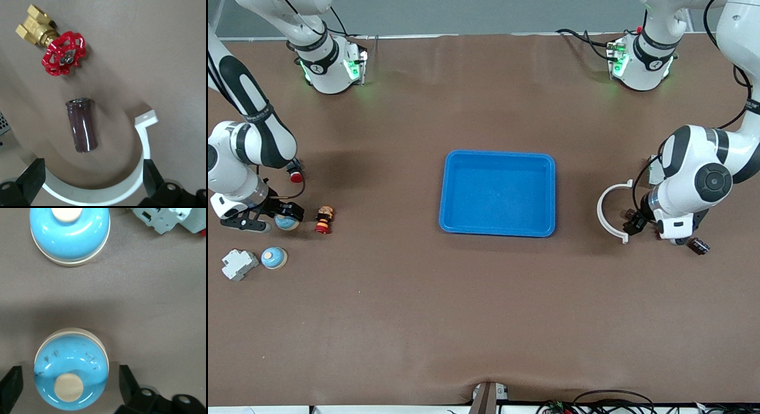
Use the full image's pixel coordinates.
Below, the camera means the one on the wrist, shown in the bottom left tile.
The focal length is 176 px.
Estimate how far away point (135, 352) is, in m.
0.155
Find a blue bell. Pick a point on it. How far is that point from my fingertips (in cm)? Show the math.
Where the fingertips would meet: pixel (70, 369), depth ≈ 16.4 cm
Blue bell: pixel (70, 375), depth ≈ 11.8 cm
Ahead = object depth − fingertip depth = 11.8 − 16.4 = -4.6 cm
Right of the fingertips ≈ 0.3 cm
Down from the fingertips ≈ -1.3 cm
Distance = √(ahead² + right² + down²) = √((-4.6)² + 0.3² + (-1.3)²) = 4.8 cm
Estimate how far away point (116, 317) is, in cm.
15.3
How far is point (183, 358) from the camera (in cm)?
15.5
